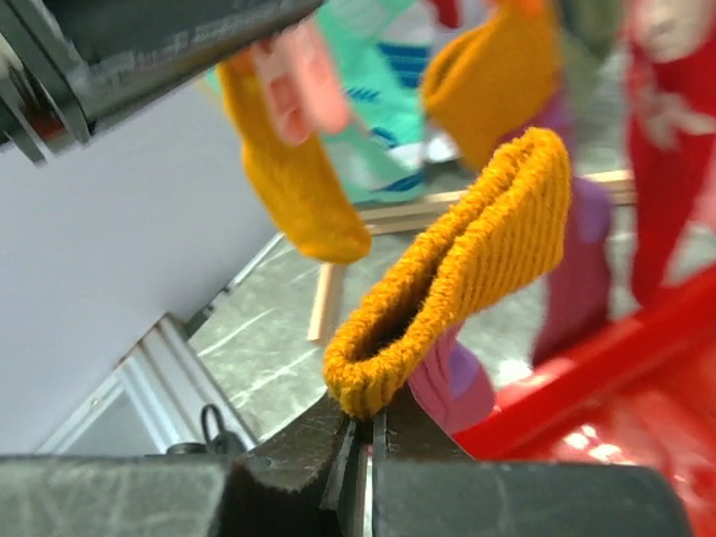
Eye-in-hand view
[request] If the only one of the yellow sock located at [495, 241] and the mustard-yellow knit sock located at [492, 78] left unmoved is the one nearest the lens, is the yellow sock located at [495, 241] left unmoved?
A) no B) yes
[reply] B) yes
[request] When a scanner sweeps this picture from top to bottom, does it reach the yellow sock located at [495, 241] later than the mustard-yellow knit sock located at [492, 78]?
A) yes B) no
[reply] A) yes
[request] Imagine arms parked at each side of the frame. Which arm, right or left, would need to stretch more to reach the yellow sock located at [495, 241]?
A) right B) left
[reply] B) left
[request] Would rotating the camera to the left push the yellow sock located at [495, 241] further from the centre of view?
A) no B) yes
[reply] B) yes
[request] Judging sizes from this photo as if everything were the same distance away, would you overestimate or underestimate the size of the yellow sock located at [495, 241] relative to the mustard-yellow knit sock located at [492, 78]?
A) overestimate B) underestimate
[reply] A) overestimate
